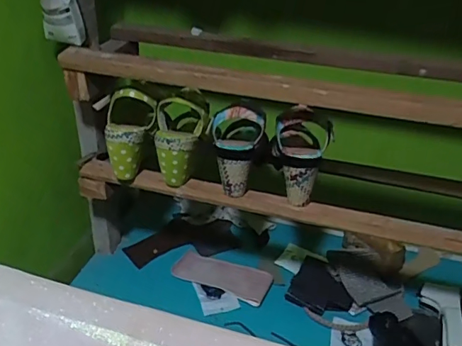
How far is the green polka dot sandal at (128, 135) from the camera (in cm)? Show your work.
Opposite edges: (138, 90), (116, 178)
True size ≈ 14.5 cm
Size in the image = sqrt((138 - 116)^2 + (178 - 90)^2) = 91 px
Focal length ≈ 480 px
Depth = focal length * true size / size in the image = 480 * 14.5 / 91 = 76.5 cm
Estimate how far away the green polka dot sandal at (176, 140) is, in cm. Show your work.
Opposite edges: (190, 102), (168, 186)
True size ≈ 13.7 cm
Size in the image = sqrt((190 - 168)^2 + (186 - 102)^2) = 87 px
Depth = focal length * true size / size in the image = 480 * 13.7 / 87 = 75.6 cm
